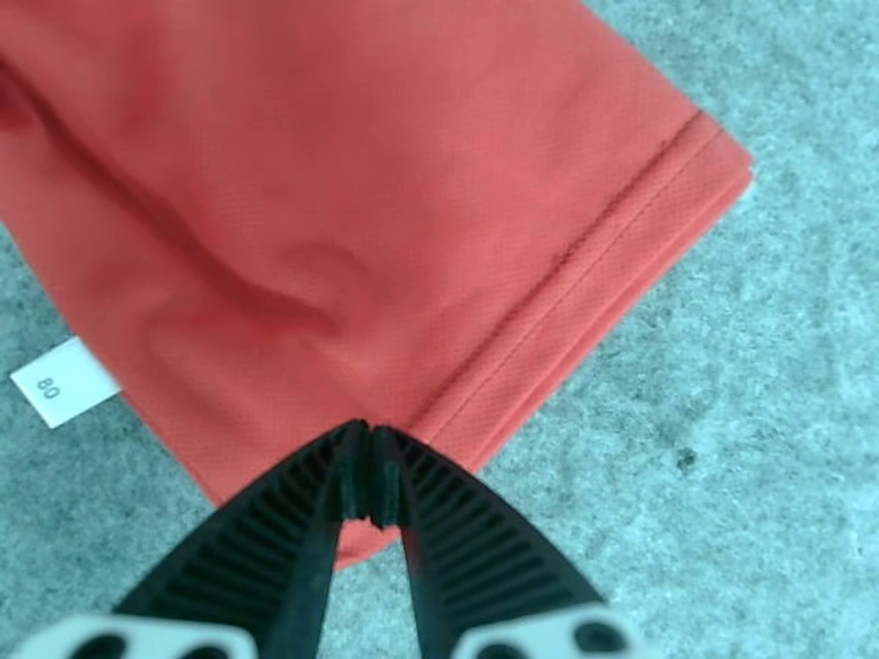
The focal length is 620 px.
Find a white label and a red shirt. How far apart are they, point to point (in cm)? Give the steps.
White label: pixel (63, 382), depth ≈ 16.3 cm
Red shirt: pixel (344, 177), depth ≈ 16.0 cm
Offset in the image plane ≈ 9.0 cm
Depth offset = 16.3 - 16.0 = 0.3 cm
Distance = sqrt(offset in the image plane^2 + depth offset^2) = sqrt(9.0^2 + 0.3^2) = 9.0 cm
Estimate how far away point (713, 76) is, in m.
0.17
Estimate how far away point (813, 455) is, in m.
0.17
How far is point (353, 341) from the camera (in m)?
0.15
